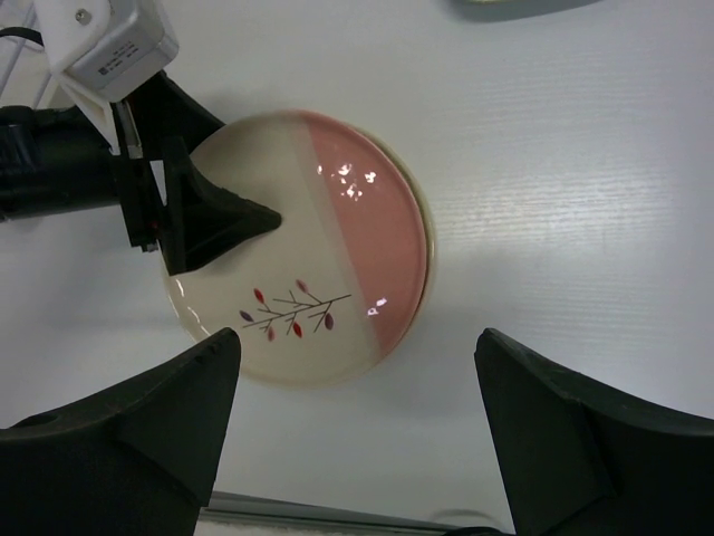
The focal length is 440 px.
Input: Camera distance of the spot at [435, 93]? Give it in mm. Roughly is fine.
Output: 320 mm
Input: How much distance lies between the spot at [199, 296] and the spot at [423, 386], point to point? Give it in mm. Roughly is fine.
Output: 199 mm
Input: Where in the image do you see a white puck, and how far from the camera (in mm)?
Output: not visible
Input: depth from camera for the plates @ [307, 257]
Give it in mm. Roughly is fine.
Output: 340 mm
